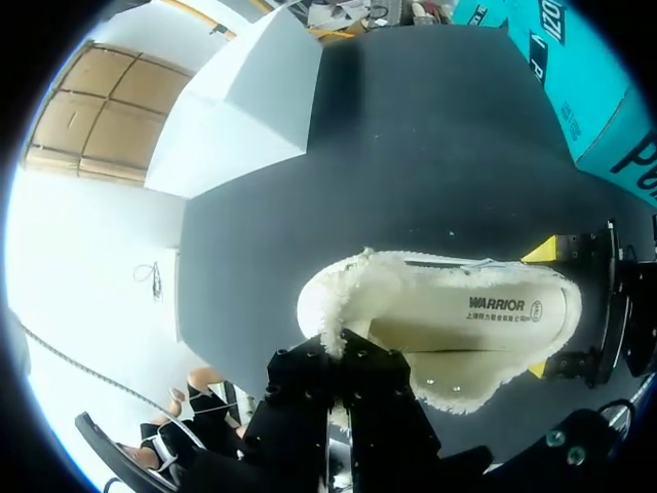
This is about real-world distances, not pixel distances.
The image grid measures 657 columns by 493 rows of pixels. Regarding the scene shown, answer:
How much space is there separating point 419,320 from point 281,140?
0.801 feet

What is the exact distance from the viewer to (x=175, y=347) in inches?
41.26

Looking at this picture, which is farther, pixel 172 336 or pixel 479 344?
pixel 172 336

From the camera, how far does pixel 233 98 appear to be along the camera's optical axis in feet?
0.515

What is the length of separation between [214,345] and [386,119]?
1.585ft

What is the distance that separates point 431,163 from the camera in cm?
19.5

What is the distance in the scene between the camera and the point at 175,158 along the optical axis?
0.236 metres

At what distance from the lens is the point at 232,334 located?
326 millimetres

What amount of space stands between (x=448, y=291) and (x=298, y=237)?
0.184 metres

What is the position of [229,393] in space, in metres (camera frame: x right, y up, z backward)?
(-0.875, -1.164, -1.347)

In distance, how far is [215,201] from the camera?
381mm

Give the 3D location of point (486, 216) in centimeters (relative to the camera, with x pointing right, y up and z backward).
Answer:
(14.2, 3.4, -16.7)

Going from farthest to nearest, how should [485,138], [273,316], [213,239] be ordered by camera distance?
[213,239]
[273,316]
[485,138]

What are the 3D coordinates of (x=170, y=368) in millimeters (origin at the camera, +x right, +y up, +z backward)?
(-1115, -782, -987)

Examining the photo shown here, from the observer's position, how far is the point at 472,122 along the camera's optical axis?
0.562 feet

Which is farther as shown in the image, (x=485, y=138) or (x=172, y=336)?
(x=172, y=336)

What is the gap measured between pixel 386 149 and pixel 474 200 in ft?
0.366

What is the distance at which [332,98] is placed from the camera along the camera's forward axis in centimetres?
26.4

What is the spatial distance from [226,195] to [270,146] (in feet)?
0.561

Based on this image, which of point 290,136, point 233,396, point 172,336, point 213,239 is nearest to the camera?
point 290,136

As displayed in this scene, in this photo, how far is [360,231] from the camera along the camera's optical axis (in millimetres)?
229

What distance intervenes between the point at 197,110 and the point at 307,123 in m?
0.161
